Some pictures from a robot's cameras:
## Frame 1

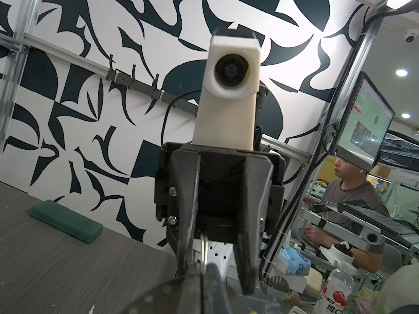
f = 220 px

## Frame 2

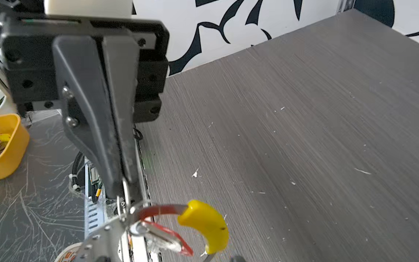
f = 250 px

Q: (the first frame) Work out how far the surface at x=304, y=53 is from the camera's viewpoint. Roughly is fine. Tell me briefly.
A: 0.72 metres from the camera.
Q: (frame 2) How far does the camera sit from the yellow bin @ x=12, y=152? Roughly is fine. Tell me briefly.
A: 0.52 metres.
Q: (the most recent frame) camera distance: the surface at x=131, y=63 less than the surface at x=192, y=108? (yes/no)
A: yes
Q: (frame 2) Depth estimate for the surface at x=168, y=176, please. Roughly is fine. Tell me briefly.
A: Roughly 0.50 metres.
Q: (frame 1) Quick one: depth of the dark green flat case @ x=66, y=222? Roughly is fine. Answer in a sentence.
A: It's 0.61 metres away.
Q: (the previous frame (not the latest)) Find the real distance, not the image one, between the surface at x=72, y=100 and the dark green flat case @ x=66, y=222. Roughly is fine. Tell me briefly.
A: Just about 0.38 metres.
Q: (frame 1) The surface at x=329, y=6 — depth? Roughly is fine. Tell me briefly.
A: About 0.70 metres.
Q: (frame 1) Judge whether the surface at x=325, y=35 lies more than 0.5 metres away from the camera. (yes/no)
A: yes
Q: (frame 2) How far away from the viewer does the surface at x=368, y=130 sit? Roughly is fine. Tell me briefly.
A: 0.53 metres or so.
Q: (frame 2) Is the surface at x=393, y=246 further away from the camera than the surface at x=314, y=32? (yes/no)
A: no
